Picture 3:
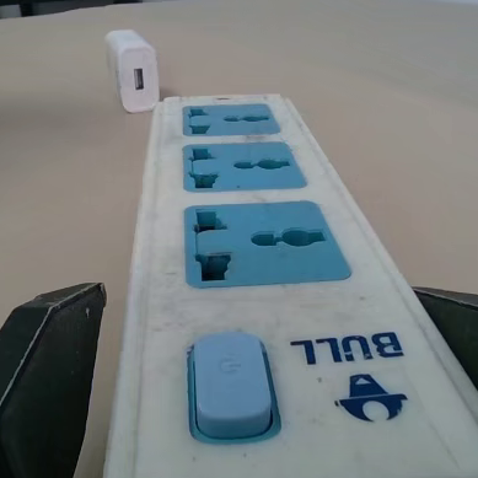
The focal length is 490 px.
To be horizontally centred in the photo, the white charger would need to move right.
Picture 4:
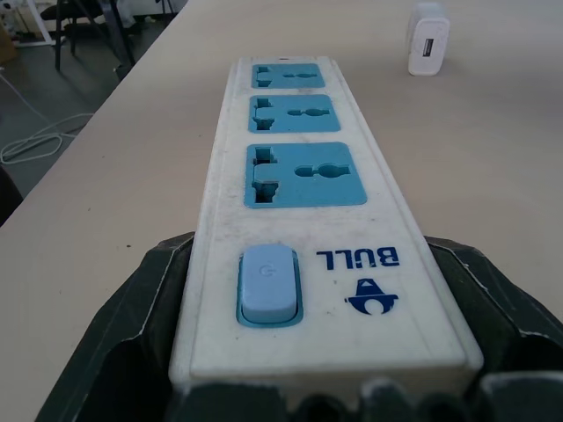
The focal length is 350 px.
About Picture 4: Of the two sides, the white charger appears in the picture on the right.
